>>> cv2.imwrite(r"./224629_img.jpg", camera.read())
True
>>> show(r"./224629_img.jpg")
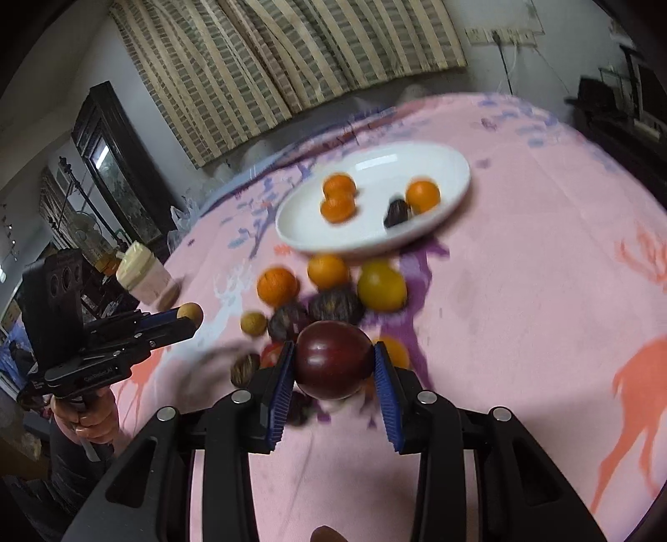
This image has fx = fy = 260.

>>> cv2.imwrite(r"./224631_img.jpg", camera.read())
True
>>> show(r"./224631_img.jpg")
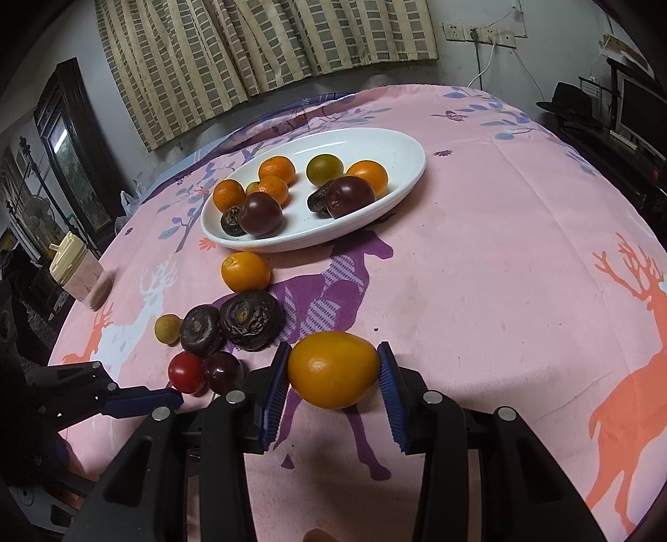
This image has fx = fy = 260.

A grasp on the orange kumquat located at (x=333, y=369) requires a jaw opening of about 40 millimeters.
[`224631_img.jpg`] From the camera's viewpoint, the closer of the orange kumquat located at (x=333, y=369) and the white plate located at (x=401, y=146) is the orange kumquat.
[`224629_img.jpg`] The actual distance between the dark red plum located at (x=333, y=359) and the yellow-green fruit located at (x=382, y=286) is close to 96 millimeters.
